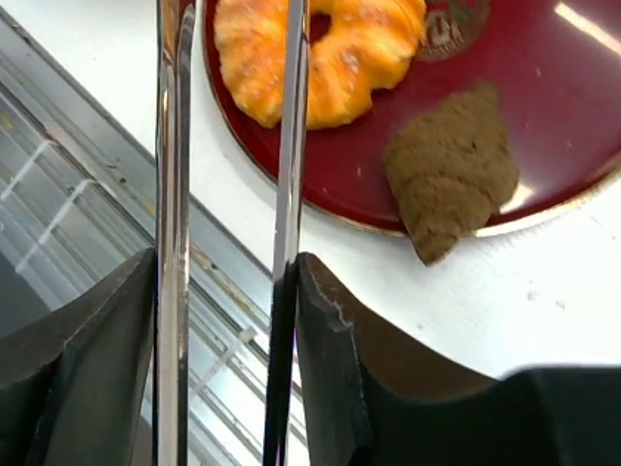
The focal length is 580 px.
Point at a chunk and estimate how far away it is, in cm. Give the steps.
Location: (450, 166)
Edges: (395, 200), (509, 149)
Size in pixels = √((509 - 395)² + (200 - 149)²) = 125 px
Real size ≈ 7.0 cm
Distance from the camera = focal length · real size / size in pixels = 580 · 7.0 / 125 = 32.5 cm
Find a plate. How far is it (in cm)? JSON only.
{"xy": [605, 15], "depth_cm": 34.2}
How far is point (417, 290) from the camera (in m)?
0.361
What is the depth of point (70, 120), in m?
0.466
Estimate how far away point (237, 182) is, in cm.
40.5
